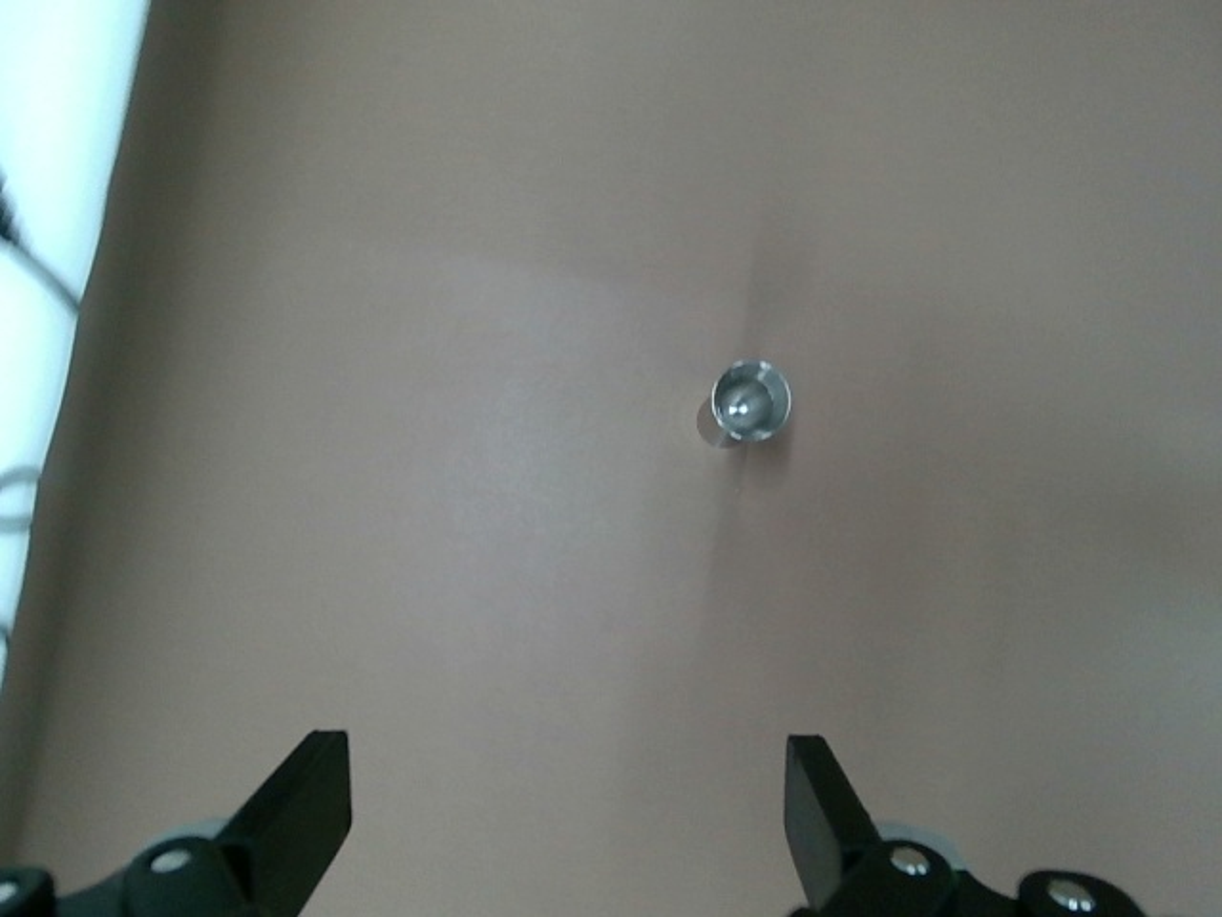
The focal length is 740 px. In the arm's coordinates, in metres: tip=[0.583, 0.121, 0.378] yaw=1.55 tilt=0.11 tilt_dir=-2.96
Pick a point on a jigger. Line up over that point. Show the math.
Jigger: pixel (751, 402)
Going straight down, the gripper lands at: (617, 562)
Error right in the image ~ 0.087 m
Error up in the image ~ 0.107 m
Image right, in the arm's axes = (cos(yaw), sin(yaw)) = (cos(1.55), sin(1.55)) = (0.021, 1.000)
Image up, in the arm's axes = (-sin(yaw), cos(yaw)) = (-1.000, 0.021)
Move = error right * image right + error up * image up = 0.087 * (0.021, 1.000) + 0.107 * (-1.000, 0.021) = (-0.105, 0.089) m
Goal = tip + move = (0.583, 0.121) + (-0.105, 0.089) = (0.478, 0.210) m
Distance to move = sqrt((-0.105)**2 + 0.089**2) = 0.138 m
Already lined up (within 0.02 m)? 0.138 >= 0.02, so no
